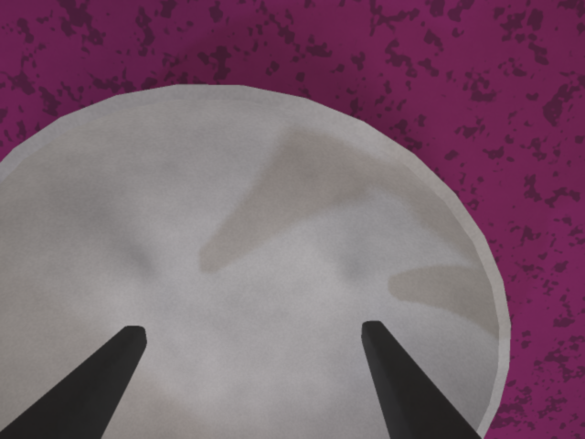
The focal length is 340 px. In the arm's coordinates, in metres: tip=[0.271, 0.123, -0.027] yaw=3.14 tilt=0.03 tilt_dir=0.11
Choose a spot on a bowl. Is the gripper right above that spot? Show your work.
Bowl: at (240, 266)
Spot straight below the gripper: (261, 296)
Error right in the picture ≈ -0.007 m
Error up in the picture ≈ 0.012 m
Picture right, in the arm's axes = (cos(yaw), sin(yaw)) = (cos(3.14), sin(3.14)) = (-1.000, 0.002)
Picture up, in the arm's axes = (-sin(yaw), cos(yaw)) = (-0.002, -1.000)
Move = error right · picture right + error up · picture up = -0.007 · (-1.000, 0.002) + 0.012 · (-0.002, -1.000) = (0.007, -0.012) m
New position = tip + move = (0.271, 0.123) + (0.007, -0.012) = (0.278, 0.111) m
Distance to move = √(0.007² + (-0.012)²) = 0.014 m
Lined up (within 0.02 m)? 0.014 < 0.02, so yes
